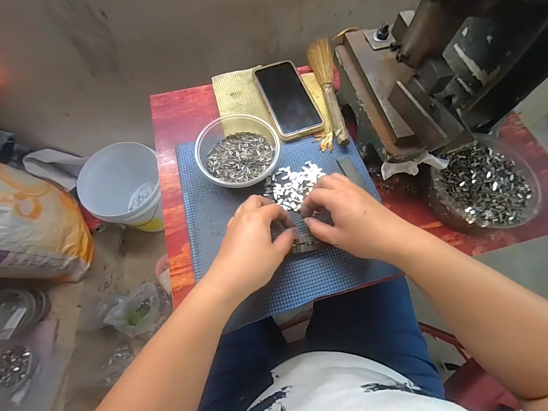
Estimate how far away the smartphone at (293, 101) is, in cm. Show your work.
Edges: (274, 62), (305, 136)
True size across the line of sight: about 13.3 cm
Size in the image = sqrt((305 - 274)^2 + (136 - 62)^2) = 80 px
Focal length: about 250 px
Depth = focal length * true size / size in the image = 250 * 13.3 / 80 = 41.6 cm
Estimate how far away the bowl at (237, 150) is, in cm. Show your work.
Edges: (194, 149), (280, 149)
True size across the line of sight: about 12.5 cm
Size in the image = 280 - 194 = 86 px
Depth = focal length * true size / size in the image = 250 * 12.5 / 86 = 36.3 cm
